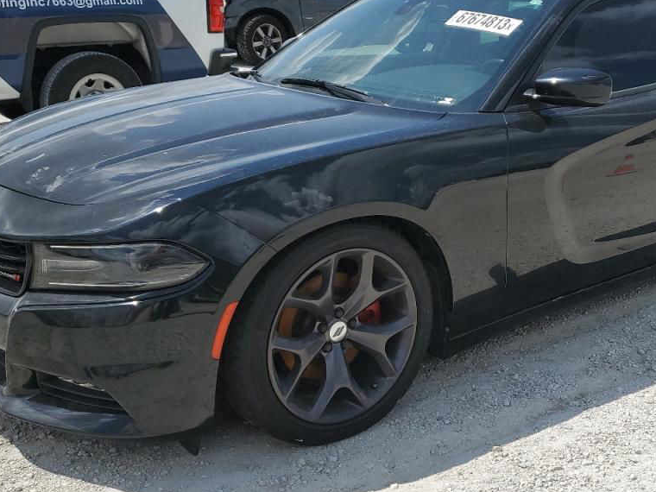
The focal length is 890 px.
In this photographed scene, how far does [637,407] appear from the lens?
10.9 ft

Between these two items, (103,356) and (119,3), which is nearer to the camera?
(103,356)

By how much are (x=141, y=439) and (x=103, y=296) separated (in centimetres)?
47

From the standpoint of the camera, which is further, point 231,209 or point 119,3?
point 119,3

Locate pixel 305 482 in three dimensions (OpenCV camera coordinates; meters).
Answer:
(-0.07, 0.77, 2.90)

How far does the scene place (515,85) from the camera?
3413 millimetres

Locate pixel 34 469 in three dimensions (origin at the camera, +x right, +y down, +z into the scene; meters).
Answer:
(-0.95, 0.73, 3.00)

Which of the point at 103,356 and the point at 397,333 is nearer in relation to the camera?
the point at 103,356

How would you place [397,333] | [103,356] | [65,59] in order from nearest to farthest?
[103,356], [397,333], [65,59]

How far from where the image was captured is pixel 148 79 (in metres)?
8.37

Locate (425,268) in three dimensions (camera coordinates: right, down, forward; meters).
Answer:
(0.36, 0.08, 3.26)

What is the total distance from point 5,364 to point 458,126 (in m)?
1.73

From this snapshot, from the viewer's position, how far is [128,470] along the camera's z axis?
300 cm

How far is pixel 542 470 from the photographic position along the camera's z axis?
292 cm

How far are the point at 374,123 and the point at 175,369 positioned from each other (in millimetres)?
1131

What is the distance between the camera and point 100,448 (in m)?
3.12

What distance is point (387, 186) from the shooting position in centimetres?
301

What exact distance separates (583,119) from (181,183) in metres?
1.69

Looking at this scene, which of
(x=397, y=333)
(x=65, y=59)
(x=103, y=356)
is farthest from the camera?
(x=65, y=59)

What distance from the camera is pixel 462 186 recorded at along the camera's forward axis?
320 centimetres

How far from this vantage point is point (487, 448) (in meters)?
3.08

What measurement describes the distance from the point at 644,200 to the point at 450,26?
1137 mm

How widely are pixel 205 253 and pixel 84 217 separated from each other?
0.39 m
